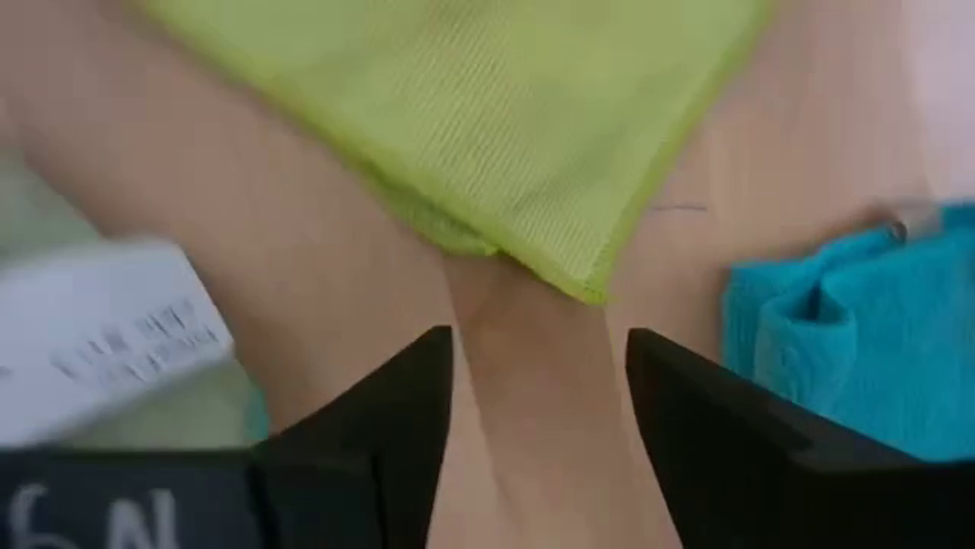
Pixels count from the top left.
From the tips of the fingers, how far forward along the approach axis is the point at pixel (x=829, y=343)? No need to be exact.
3 cm
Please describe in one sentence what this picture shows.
A close view from above shows a dark two-fingered gripper over a light brown, wood-like surface, with a yellow-green cloth ahead of it, a folded blue cloth item to the right, and a pale item with a white label to the left.
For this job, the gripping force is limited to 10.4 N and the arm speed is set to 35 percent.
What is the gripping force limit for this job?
The gripping force limit is 10.4 N.
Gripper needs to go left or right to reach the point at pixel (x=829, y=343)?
Right
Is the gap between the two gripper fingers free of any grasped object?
Yes, it is empty.
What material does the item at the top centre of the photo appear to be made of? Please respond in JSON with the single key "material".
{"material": "fabric"}
